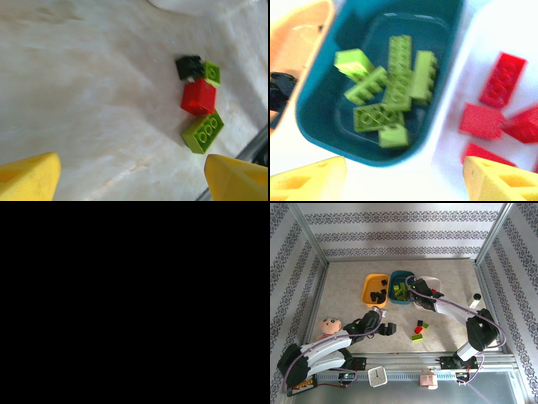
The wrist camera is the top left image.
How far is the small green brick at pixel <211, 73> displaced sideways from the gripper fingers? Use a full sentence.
The side offset from the fingertips to the small green brick at pixel <211, 73> works out to 12.2 cm to the right.

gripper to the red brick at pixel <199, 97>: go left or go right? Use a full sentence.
To line up with the red brick at pixel <199, 97>, the gripper must shift right.

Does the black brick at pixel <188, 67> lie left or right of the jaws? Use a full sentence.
The lateral correction needed for the black brick at pixel <188, 67> is to the right.

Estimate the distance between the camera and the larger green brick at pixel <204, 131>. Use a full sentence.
From the lens, the larger green brick at pixel <204, 131> is about 22.1 cm away.

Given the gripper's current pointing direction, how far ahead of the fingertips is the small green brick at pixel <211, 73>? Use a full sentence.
For the fingertips to be even with the small green brick at pixel <211, 73>, the arm must advance 17.9 cm.

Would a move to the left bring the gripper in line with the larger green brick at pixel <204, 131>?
no

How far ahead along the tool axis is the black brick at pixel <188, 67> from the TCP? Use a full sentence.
Ignoring sideways offset, the black brick at pixel <188, 67> is ahead of the fingertips along the gripper's axis by 16.1 cm.

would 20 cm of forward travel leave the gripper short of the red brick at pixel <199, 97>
no

